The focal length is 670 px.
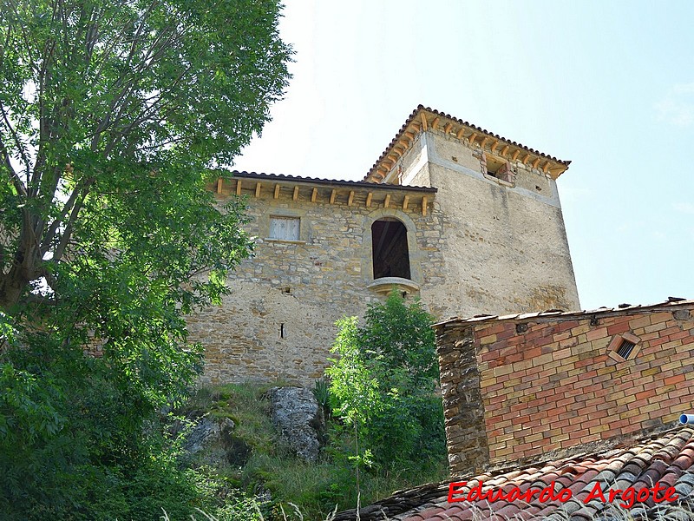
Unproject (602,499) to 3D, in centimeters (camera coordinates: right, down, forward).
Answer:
(171, 160, 452)

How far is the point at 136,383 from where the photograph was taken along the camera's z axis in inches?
296

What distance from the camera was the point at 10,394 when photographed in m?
5.81

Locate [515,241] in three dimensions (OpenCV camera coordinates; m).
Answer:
(5.03, -0.56, 20.11)

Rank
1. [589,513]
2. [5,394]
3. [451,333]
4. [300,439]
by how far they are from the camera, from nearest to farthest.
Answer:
[589,513], [5,394], [451,333], [300,439]

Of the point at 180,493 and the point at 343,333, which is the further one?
the point at 343,333

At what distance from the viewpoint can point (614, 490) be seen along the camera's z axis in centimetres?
461

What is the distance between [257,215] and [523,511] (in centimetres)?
1388

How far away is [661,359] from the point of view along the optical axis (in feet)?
23.0

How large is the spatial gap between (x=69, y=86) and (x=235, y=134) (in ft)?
7.45

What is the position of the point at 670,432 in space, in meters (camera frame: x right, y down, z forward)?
(3.02, 1.61, 6.30)

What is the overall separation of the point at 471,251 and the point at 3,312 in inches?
564

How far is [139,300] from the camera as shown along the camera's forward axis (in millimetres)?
7238

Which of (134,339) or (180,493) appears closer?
(134,339)

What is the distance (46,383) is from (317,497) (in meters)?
5.18

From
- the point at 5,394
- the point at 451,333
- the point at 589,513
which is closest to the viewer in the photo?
the point at 589,513

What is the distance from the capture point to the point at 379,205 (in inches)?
746

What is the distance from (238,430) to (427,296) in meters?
7.02

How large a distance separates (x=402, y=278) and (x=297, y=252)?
115 inches

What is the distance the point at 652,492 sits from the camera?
4438 millimetres

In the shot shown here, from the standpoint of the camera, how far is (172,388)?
7.83 metres

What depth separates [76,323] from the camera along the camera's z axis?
739 centimetres
